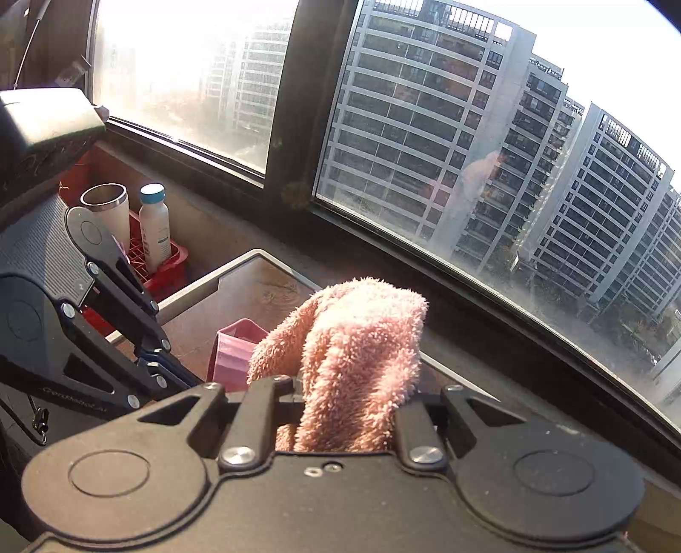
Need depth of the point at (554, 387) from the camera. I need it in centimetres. Around 33.6 cm.
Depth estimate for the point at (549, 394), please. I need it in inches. It's 13.4 in away.
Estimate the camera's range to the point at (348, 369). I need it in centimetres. Roughly 8.7 cm from the viewpoint.
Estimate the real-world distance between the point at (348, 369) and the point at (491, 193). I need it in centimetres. approx 33.9 cm
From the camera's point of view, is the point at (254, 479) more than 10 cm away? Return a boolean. false
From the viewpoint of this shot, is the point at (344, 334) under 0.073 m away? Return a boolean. false
